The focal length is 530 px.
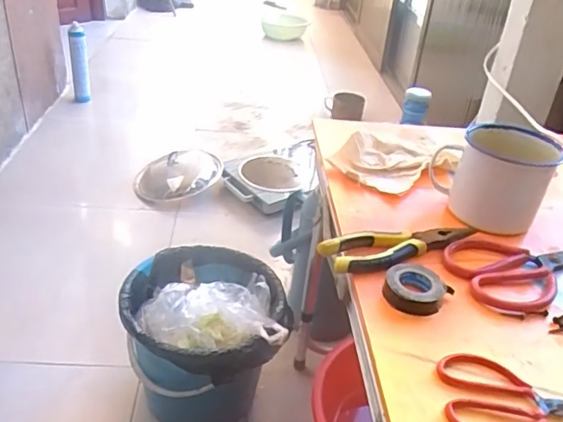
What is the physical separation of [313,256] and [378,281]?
455mm

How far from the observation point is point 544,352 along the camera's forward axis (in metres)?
0.468

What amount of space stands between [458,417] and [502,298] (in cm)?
16.3

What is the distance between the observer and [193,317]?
0.874m

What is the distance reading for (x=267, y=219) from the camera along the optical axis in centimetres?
153.4

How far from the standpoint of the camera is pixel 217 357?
821mm

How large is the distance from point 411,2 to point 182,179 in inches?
45.89

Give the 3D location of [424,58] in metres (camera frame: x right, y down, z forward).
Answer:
(0.570, -0.612, 2.148)

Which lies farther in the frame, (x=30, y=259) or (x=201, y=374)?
(x=30, y=259)

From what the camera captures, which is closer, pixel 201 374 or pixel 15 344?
pixel 201 374

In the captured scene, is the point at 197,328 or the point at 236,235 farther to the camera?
the point at 236,235

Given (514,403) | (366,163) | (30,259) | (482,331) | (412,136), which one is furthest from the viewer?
(30,259)

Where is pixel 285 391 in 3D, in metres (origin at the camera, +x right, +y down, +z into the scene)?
(0.008, 0.375, 1.098)

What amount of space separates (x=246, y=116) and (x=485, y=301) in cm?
164.1

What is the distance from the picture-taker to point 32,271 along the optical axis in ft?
4.197

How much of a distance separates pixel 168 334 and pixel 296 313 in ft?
0.883

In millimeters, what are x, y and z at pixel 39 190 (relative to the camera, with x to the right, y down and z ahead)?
(-855, -72, 1822)

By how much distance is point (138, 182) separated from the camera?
161.6 cm

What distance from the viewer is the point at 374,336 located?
0.467 m

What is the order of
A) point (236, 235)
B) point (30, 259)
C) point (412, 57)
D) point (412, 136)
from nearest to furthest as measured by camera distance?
1. point (412, 136)
2. point (30, 259)
3. point (236, 235)
4. point (412, 57)

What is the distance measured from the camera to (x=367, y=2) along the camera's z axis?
2617mm

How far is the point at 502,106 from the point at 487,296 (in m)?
0.697

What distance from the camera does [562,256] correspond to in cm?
57.3
